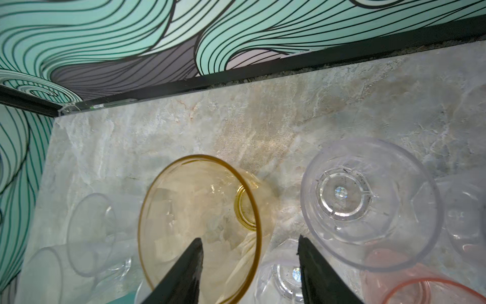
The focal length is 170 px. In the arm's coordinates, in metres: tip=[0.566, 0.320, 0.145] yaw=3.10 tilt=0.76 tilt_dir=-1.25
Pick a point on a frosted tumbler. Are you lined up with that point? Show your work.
Frosted tumbler: pixel (372, 203)
Going straight down, the gripper lands at: (281, 216)
Offset right in the picture ≈ 0.101 m
Offset up in the picture ≈ 0.017 m
Picture right, in the arm's axes = (cos(yaw), sin(yaw)) = (cos(3.10), sin(3.10)) = (-0.999, 0.042)
Picture up, in the arm's axes = (-sin(yaw), cos(yaw)) = (-0.042, -0.999)
Move = offset right × picture right + offset up × picture up = 0.101 × (-0.999, 0.042) + 0.017 × (-0.042, -0.999) = (-0.102, -0.013) m
Goal = tip + move = (0.566, 0.320) + (-0.102, -0.013) = (0.464, 0.307) m
Distance to move = √((-0.102)² + (-0.013)²) = 0.103 m
Lined up (within 0.02 m)? 0.103 ≥ 0.02, so no
